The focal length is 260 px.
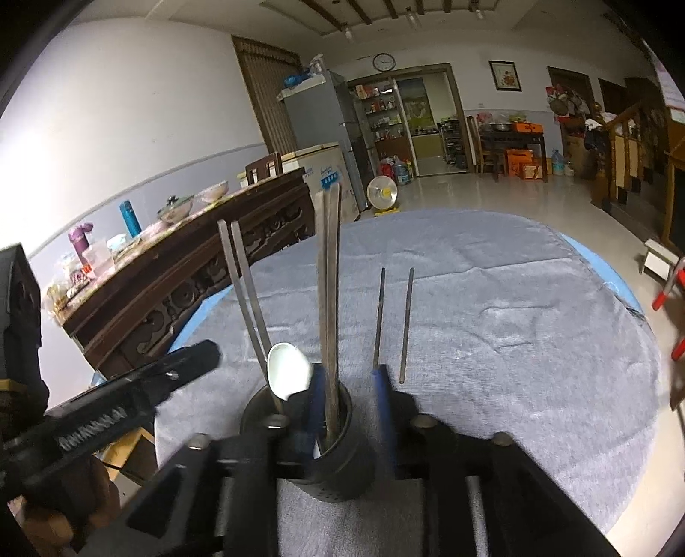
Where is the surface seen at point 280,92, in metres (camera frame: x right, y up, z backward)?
(-0.797, 2.512, -2.333)

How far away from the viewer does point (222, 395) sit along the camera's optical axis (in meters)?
0.326

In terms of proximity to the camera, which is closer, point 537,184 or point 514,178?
point 537,184

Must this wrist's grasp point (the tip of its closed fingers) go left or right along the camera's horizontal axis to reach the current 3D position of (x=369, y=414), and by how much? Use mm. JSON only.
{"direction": "right", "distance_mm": 23}

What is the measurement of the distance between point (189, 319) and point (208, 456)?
58.1 cm

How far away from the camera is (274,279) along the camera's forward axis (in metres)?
0.588

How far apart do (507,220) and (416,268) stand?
0.314 metres

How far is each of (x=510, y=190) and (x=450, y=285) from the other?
332.5cm

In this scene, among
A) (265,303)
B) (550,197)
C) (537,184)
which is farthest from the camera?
(537,184)

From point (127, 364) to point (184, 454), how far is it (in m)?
0.512

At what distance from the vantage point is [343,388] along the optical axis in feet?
0.550

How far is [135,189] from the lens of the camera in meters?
1.079

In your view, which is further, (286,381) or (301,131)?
(301,131)

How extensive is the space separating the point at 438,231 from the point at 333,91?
2.730m

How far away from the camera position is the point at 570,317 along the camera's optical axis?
10.20 inches

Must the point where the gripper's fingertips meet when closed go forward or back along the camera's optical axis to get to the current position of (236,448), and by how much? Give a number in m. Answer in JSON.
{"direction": "back", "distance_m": 0.060}

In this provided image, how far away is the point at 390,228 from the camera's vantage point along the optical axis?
2.179 ft

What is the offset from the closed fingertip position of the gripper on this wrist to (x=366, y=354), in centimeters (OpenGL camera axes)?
(2.4, -3.0, -19.9)

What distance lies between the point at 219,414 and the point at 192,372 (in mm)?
219

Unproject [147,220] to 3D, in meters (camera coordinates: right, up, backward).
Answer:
(-1.203, 0.494, -1.199)

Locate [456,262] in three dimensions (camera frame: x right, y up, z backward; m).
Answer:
(0.200, 0.072, -0.445)

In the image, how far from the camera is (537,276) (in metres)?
0.348

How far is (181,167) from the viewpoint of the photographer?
1.392 m

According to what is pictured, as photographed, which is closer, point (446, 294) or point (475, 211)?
point (446, 294)

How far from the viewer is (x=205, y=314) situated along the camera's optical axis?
534 millimetres

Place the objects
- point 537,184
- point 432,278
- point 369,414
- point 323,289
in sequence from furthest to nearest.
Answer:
point 537,184 → point 432,278 → point 369,414 → point 323,289

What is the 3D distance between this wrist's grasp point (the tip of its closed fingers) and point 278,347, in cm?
6.1
